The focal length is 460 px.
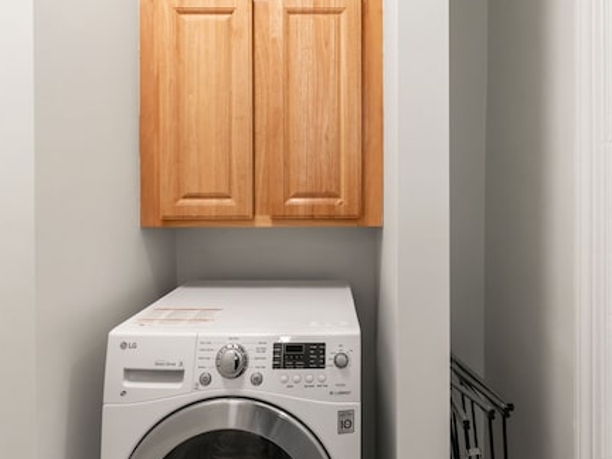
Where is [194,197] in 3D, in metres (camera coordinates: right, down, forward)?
(-0.37, -0.11, 1.59)

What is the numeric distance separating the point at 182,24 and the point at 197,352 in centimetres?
105

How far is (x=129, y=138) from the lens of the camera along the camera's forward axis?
1.51 m

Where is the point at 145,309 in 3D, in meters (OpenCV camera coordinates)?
(-0.50, 0.25, 1.52)

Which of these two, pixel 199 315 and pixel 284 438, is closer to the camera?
pixel 284 438

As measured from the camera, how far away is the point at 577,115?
40.5 inches

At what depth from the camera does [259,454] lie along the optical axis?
48.5 inches

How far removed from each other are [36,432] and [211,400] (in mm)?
376

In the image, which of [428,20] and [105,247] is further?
[105,247]

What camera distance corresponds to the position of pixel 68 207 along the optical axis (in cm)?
120

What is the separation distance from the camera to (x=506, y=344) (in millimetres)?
1594

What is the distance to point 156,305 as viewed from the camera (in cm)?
148

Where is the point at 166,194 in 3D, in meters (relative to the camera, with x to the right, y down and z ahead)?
(-0.46, -0.12, 1.58)

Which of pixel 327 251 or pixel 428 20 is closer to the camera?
pixel 428 20

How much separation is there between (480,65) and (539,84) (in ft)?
1.72

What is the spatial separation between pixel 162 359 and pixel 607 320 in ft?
3.37

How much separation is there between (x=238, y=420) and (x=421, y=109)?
87 centimetres

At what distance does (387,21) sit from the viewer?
136 cm

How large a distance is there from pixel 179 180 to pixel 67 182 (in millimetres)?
425

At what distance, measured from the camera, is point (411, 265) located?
3.75 ft

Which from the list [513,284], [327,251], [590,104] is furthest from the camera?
[327,251]

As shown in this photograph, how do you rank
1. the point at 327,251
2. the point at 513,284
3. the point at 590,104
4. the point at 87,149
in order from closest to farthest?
the point at 590,104
the point at 87,149
the point at 513,284
the point at 327,251

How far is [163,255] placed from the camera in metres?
1.80
